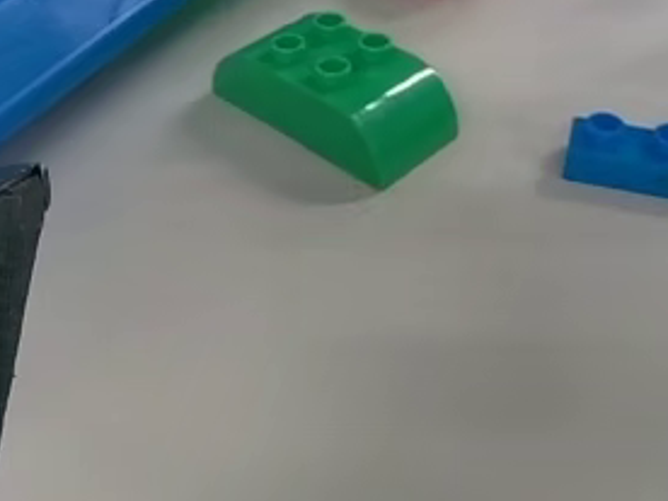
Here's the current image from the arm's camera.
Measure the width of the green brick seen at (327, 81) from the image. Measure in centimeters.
Around 3.6 cm.
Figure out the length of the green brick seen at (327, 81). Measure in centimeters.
Around 5.5 cm.
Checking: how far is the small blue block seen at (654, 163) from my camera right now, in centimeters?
Around 22.8 cm.
